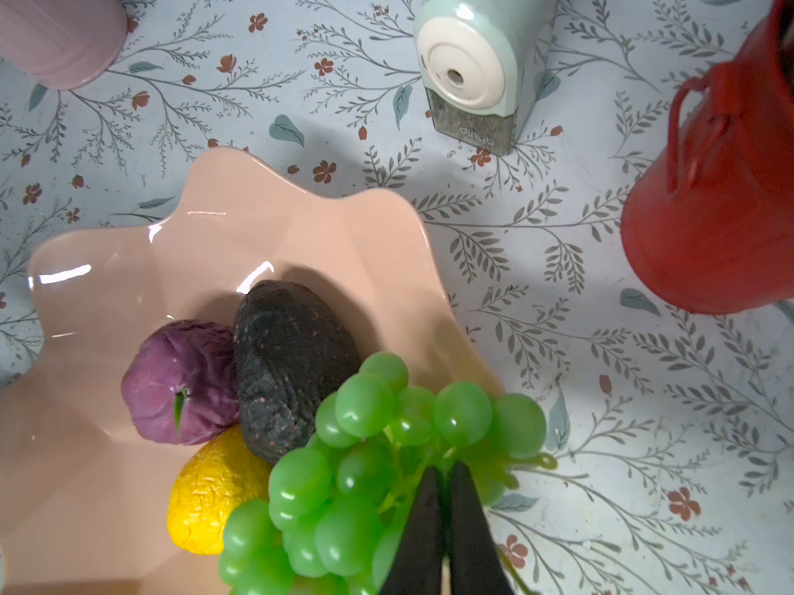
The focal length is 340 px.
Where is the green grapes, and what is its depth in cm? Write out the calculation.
Position in the image: (321, 495)
Endpoints: (281, 460), (313, 509)
Span in pixels = sqrt((313 - 281)**2 + (509 - 460)**2) = 59 px
Actual span ~ 1.7 cm
Distance from the camera = focal length * actual span / span in pixels = 340 * 1.7 / 59 = 9.8 cm
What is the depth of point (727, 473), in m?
0.172
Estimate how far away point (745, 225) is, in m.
0.117
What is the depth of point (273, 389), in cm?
14.6
